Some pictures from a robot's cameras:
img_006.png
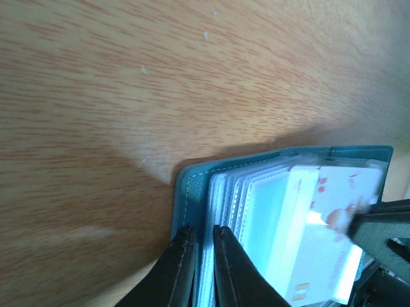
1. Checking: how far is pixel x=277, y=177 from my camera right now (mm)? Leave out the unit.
103
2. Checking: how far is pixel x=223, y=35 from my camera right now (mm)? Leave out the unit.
82
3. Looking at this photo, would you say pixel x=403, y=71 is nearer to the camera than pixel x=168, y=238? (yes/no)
No.
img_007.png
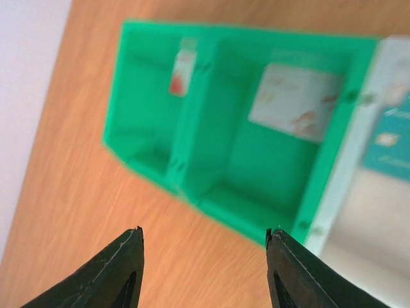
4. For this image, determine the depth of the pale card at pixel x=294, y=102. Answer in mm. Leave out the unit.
240
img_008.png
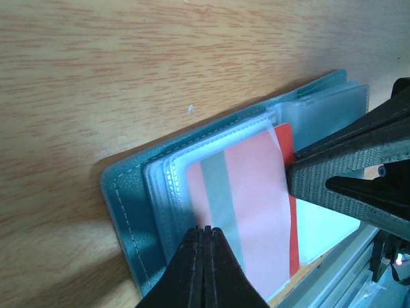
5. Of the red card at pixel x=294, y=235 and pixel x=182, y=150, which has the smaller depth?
pixel x=182, y=150
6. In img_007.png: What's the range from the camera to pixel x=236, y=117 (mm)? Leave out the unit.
263
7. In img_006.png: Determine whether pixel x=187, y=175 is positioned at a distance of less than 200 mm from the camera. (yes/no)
Yes.
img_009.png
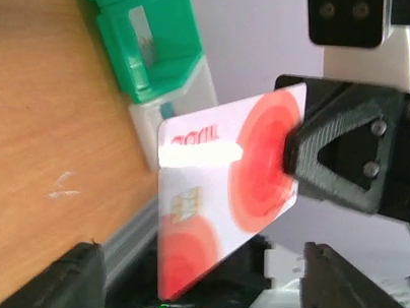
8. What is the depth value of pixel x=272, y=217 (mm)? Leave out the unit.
159
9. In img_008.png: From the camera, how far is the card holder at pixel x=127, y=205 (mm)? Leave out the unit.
81
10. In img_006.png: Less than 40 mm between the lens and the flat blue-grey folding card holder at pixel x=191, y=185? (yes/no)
No.
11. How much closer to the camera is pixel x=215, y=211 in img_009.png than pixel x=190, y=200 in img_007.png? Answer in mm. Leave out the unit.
126
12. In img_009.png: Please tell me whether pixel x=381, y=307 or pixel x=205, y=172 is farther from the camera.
pixel x=205, y=172
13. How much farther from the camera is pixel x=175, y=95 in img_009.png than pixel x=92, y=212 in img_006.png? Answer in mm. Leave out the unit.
429
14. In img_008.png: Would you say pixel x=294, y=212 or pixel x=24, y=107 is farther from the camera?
pixel x=294, y=212
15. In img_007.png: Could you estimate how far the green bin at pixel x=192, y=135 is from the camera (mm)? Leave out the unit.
220
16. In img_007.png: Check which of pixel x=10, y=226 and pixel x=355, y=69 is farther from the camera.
pixel x=10, y=226
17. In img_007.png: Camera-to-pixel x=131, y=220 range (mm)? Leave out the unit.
395
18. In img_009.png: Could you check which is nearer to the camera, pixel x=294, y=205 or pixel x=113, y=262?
pixel x=113, y=262
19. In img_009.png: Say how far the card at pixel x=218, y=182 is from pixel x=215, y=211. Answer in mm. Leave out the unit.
9
